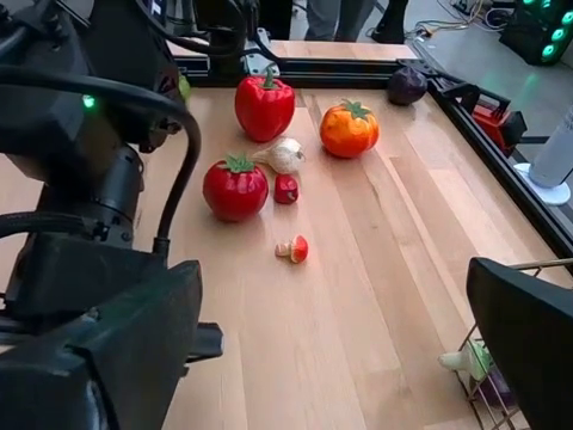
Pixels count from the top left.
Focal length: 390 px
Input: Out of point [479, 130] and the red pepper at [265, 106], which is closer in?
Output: the red pepper at [265, 106]
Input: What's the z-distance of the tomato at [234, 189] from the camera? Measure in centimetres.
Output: approximately 40.7 cm
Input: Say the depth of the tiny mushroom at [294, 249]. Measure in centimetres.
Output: approximately 41.2 cm
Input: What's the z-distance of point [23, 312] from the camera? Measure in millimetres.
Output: approximately 180 mm
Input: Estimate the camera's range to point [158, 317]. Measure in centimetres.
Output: approximately 8.3 cm
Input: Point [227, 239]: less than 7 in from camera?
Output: no
